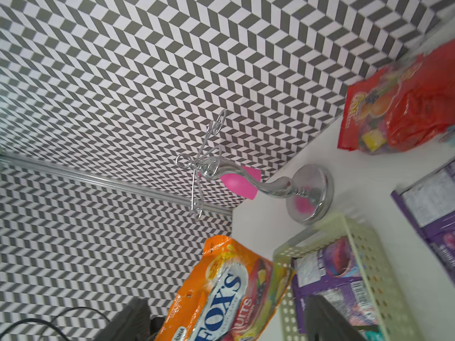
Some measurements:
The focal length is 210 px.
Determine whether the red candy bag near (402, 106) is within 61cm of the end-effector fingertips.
yes
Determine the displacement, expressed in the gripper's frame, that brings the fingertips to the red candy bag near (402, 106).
right by 27.3cm; up by 4.7cm; forward by 25.7cm
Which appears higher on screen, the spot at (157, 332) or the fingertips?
the fingertips
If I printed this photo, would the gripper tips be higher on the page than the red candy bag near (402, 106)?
no
